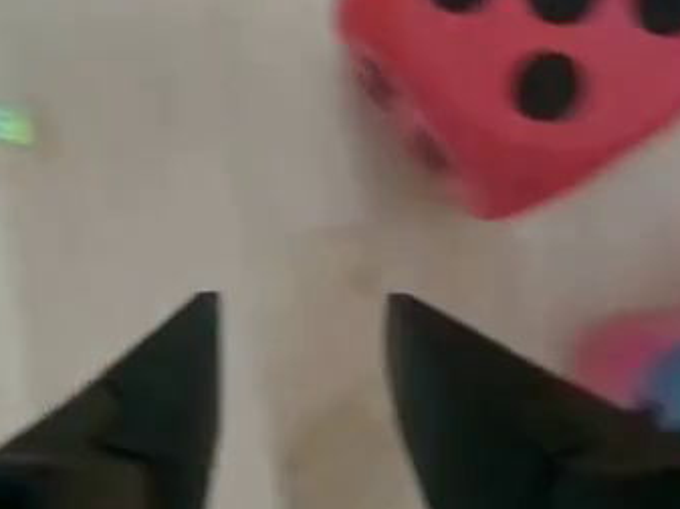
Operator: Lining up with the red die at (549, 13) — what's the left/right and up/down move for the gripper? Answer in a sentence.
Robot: For the TCP to aim directly at the red die at (549, 13), the required in-plane correction is 2in right and 2in up.
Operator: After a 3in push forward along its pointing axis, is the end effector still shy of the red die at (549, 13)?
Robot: no
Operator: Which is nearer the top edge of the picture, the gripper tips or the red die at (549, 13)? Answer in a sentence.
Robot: The red die at (549, 13) is closer to the top edge than the gripper tips.
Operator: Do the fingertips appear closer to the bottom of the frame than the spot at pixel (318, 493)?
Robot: No.
